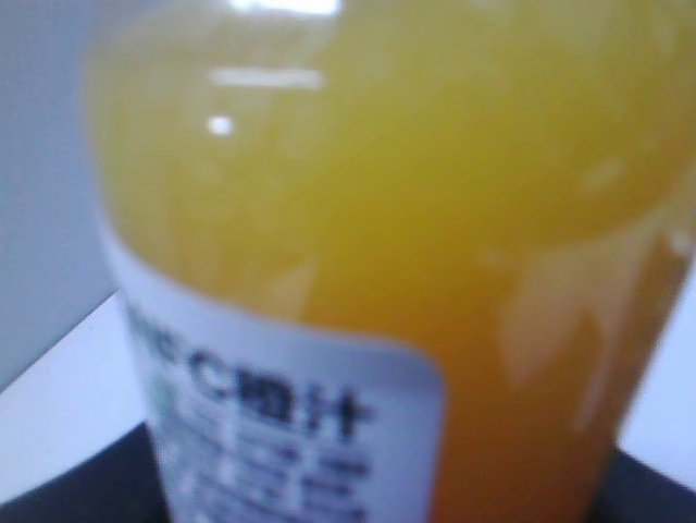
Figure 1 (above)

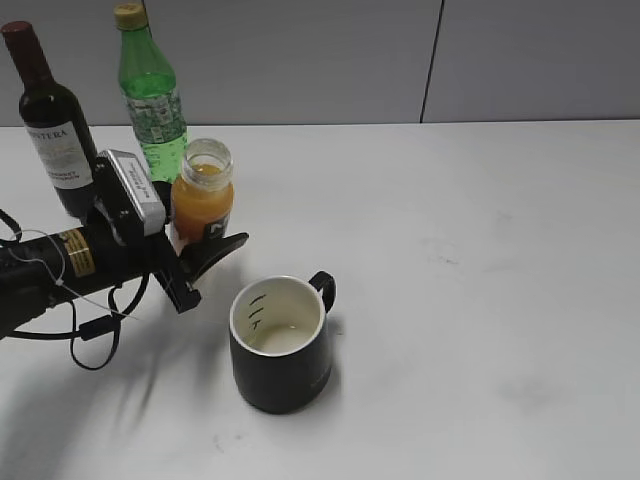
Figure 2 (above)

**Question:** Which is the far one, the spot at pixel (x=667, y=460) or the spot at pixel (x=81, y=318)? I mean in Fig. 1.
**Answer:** The spot at pixel (x=81, y=318).

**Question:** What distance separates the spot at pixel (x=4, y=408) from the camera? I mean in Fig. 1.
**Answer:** 0.335 meters.

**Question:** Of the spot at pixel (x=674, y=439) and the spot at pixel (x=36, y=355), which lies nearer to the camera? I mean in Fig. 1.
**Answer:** The spot at pixel (x=674, y=439).

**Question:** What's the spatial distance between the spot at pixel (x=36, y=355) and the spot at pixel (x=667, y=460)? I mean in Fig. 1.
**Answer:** 0.368 meters.

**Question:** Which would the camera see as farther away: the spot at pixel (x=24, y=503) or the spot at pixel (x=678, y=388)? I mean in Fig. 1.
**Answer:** The spot at pixel (x=678, y=388).

